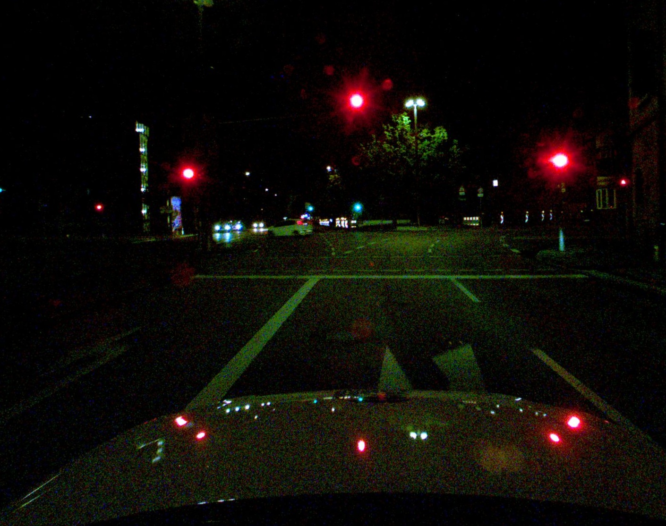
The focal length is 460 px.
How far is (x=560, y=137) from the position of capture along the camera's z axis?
51.3 ft

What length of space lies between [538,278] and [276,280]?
619 centimetres

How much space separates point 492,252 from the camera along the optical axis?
17384 mm

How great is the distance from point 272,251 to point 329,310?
14230mm

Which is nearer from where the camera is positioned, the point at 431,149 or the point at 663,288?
the point at 663,288

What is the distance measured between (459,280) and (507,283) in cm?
105

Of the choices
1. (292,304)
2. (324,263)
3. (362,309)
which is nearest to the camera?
(362,309)

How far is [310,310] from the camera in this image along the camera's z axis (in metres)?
7.62

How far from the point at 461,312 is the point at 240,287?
5.18 meters

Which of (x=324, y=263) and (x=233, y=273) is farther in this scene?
(x=324, y=263)

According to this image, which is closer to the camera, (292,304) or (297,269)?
(292,304)

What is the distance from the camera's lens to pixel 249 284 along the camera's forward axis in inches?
433

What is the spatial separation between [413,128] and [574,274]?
4174cm

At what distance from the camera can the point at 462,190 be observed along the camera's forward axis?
44.7m

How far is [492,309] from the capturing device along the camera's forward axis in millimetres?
7220

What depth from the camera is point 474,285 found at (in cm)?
976

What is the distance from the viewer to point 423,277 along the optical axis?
36.4ft

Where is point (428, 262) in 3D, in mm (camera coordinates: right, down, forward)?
(3057, -5, 14545)

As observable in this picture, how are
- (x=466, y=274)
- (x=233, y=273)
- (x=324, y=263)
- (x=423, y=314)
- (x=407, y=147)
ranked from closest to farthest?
1. (x=423, y=314)
2. (x=466, y=274)
3. (x=233, y=273)
4. (x=324, y=263)
5. (x=407, y=147)

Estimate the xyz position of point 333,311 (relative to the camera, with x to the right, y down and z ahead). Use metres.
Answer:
(0.02, 0.77, 7.58)

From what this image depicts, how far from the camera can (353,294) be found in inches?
352

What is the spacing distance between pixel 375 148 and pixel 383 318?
4244 centimetres

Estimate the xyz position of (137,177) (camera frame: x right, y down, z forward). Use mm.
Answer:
(-31632, -13857, 75785)
